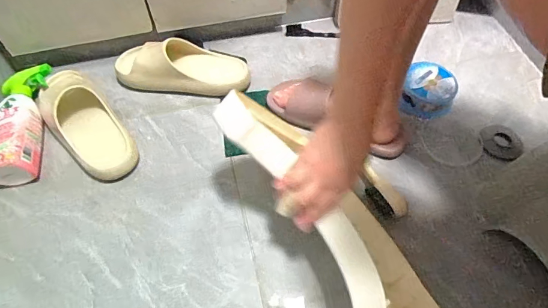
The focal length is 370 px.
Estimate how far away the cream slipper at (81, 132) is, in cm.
65.3
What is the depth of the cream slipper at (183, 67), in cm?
73.8
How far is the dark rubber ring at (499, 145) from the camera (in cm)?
68.9
